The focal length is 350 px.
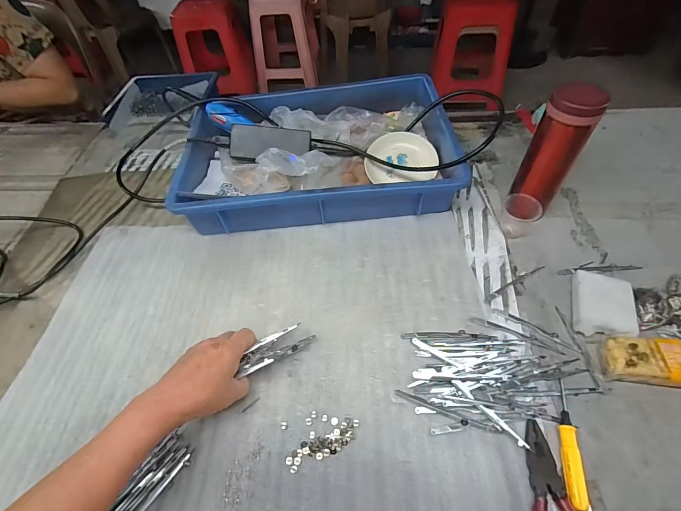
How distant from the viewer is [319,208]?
0.499 metres

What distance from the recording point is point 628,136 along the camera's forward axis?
0.621 m

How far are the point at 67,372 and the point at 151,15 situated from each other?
2014mm

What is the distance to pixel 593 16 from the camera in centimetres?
171.1

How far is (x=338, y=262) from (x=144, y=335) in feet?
0.894

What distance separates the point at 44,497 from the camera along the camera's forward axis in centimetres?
23.8

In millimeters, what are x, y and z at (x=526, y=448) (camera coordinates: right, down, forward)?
(180, 187, 337)

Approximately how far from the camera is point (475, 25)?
136.7 centimetres

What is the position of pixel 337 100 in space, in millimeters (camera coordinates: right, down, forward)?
(-6, -286, 641)

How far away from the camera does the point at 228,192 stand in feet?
1.872

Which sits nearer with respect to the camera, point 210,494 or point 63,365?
point 210,494

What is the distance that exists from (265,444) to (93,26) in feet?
6.841

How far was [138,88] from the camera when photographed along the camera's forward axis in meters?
1.028

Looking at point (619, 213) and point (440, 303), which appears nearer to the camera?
point (440, 303)

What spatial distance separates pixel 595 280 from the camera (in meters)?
0.434

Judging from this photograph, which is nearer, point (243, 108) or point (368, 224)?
point (368, 224)

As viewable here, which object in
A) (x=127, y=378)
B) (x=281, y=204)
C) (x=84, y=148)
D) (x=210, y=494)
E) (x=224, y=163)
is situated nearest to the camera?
(x=210, y=494)

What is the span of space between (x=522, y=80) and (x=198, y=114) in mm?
2109

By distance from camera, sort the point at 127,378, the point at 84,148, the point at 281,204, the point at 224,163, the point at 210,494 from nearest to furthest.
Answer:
the point at 210,494 < the point at 127,378 < the point at 281,204 < the point at 224,163 < the point at 84,148

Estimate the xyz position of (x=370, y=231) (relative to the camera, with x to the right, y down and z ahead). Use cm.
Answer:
(4.6, -3.6, 53.1)

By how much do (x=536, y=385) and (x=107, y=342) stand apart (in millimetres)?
520

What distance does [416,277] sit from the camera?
47.6 cm

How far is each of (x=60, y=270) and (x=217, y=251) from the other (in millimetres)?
236
